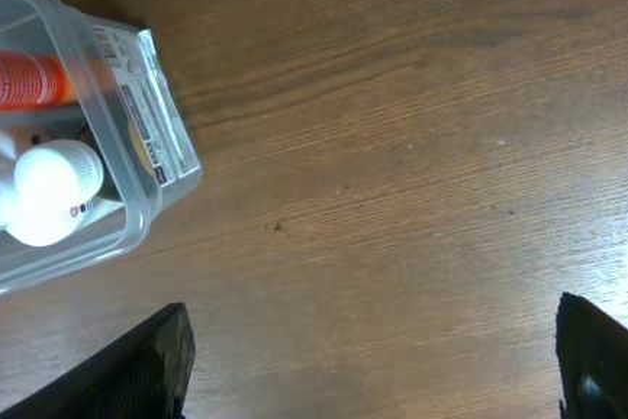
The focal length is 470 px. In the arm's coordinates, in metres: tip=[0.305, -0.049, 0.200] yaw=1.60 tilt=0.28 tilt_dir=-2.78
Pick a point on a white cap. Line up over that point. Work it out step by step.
White cap: at (58, 170)
Spot straight below the gripper: (388, 157)
Gap right in the image ≈ -0.139 m
Gap up in the image ≈ 0.010 m, after correcting for the viewing angle (in raw pixels, the point is below the landing spot)
Image right, in the arm's axes = (cos(yaw), sin(yaw)) = (cos(1.60), sin(1.60)) = (-0.029, 1.000)
Image up, in the arm's axes = (-sin(yaw), cos(yaw)) = (-1.000, -0.029)
Move = gap right × image right + gap up × image up = -0.139 × (-0.029, 1.000) + 0.010 × (-1.000, -0.029) = (-0.006, -0.139) m
Target = tip + move = (0.305, -0.049) + (-0.006, -0.139) = (0.299, -0.188) m
Distance to move = √((-0.006)² + (-0.139)²) = 0.139 m
Lined up before the move (within 0.02 m)? 0.139 ≥ 0.02, so no
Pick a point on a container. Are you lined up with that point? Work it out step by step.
Container: at (9, 18)
Spot straight below the gripper: (388, 157)
Gap right in the image ≈ -0.175 m
Gap up in the image ≈ 0.077 m
Image right, in the arm's axes = (cos(yaw), sin(yaw)) = (cos(1.60), sin(1.60)) = (-0.029, 1.000)
Image up, in the arm's axes = (-sin(yaw), cos(yaw)) = (-1.000, -0.029)
Move = gap right × image right + gap up × image up = -0.175 × (-0.029, 1.000) + 0.077 × (-1.000, -0.029) = (-0.072, -0.177) m
Target = tip + move = (0.305, -0.049) + (-0.072, -0.177) = (0.233, -0.226) m
Distance to move = √((-0.072)² + (-0.177)²) = 0.191 m
Lined up (within 0.02 m)? 0.191 ≥ 0.02, so no
